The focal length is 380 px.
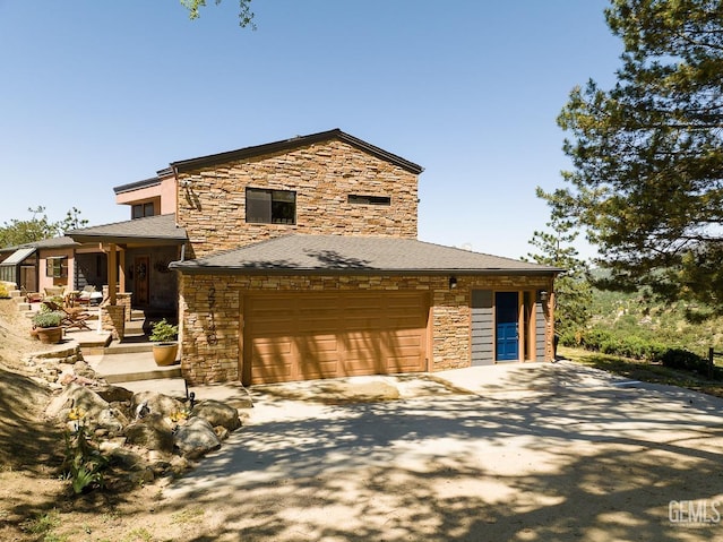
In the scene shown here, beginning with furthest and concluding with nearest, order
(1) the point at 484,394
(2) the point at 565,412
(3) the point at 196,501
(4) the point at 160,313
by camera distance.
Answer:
1. (4) the point at 160,313
2. (1) the point at 484,394
3. (2) the point at 565,412
4. (3) the point at 196,501

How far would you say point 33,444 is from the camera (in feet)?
18.4

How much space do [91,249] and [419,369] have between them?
62.0 feet

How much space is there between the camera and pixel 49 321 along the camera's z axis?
11.1m

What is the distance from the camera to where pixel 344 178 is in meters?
15.4

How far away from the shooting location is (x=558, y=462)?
5.63m

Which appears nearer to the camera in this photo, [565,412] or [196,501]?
[196,501]

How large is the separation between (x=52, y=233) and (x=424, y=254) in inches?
1731

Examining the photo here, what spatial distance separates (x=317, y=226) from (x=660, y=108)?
37.3ft

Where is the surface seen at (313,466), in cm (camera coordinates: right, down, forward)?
(-70, 288, 566)

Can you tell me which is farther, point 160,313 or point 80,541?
point 160,313

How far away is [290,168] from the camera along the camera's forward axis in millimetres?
14674

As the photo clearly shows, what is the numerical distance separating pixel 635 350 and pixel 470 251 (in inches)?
440

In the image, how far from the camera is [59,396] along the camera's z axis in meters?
7.26

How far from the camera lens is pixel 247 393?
961cm

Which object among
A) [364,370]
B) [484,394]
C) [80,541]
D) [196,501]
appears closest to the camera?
[80,541]

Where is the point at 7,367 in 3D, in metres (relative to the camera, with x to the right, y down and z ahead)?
(-7.45, 2.02, 8.09)

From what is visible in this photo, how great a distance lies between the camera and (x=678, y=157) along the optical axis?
420 inches

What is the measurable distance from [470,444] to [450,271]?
6.48 m

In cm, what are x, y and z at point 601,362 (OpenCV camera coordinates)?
(1036, 395, 1657)

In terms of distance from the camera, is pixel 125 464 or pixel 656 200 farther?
pixel 656 200

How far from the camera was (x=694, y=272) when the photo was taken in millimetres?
9748

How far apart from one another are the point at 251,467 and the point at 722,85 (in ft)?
45.6
